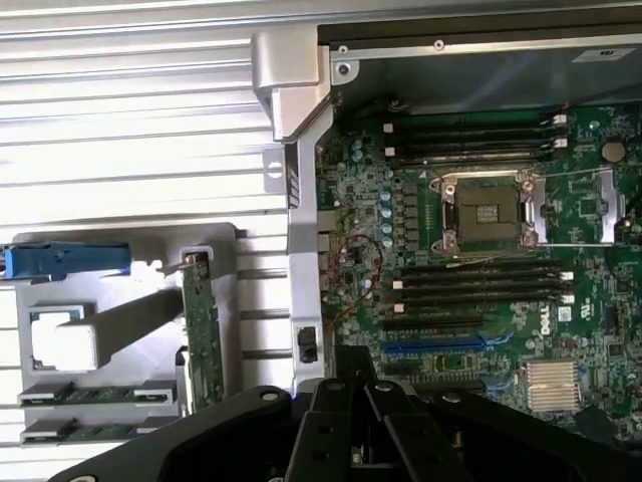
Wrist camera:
- Need depth of the motherboard at pixel <361, 201> from the camera. Use centimetres.
- 35.9 centimeters.
- In terms of distance to the camera, which is greater: pixel <411, 48> or the empty processor socket at pixel <487, 211>?
- The empty processor socket at pixel <487, 211>.
- Give an estimate of the distance between the grey holder at pixel <141, 312> and the empty processor socket at pixel <487, 211>. Use centimetres.
- 30.7 centimeters.
- From this vantage point, how far off is the grey holder at pixel <141, 312> in centimetres?
- 31.3 centimeters.
- Depth estimate for pixel <334, 401>, please. Use centimetres.
- 10.2 centimeters.
- Find the difference in distance from the camera, pixel <398, 148> versus pixel <314, 94>. Use centimetres.
- 13.6 centimeters.
- Let me check the distance from the motherboard at pixel <361, 201> to pixel <314, 94>. Use centimetres.
- 15.9 centimeters.
